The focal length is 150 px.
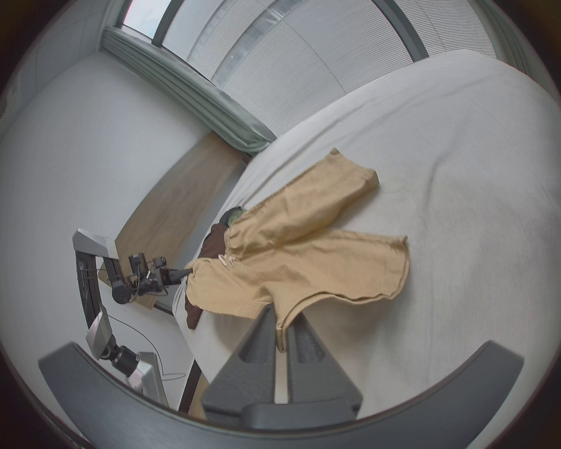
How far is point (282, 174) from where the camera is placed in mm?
594

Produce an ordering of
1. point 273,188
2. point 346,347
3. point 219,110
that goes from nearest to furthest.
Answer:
1. point 346,347
2. point 273,188
3. point 219,110

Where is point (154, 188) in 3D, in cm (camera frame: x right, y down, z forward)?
(-84.2, -24.2, 81.5)

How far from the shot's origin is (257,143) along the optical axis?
1.24 metres

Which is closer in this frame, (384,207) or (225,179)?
(384,207)

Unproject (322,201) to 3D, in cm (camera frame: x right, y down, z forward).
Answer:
(8.2, -4.6, 28.9)

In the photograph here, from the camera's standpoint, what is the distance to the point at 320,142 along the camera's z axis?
0.53 m

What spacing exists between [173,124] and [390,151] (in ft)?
4.96

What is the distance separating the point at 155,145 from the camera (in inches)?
33.97

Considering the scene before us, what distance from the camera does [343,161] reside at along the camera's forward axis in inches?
13.81

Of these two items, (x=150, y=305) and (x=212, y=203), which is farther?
(x=212, y=203)

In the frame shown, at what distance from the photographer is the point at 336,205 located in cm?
26.2

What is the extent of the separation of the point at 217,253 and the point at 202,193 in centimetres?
71.6

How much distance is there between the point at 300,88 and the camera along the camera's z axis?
34.59 inches

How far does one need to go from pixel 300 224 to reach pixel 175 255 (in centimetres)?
91.1

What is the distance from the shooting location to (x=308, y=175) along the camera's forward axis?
1.419 feet

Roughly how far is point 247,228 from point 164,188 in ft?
2.73

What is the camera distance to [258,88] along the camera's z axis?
93.8 centimetres

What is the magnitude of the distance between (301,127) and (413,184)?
2.960 feet

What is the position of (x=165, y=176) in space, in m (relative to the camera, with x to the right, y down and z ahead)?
(-0.804, -0.345, 0.879)

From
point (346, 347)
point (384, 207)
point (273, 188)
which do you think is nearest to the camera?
point (346, 347)

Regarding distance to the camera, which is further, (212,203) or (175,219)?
(212,203)

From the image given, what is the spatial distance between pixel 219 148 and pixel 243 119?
1.077 ft
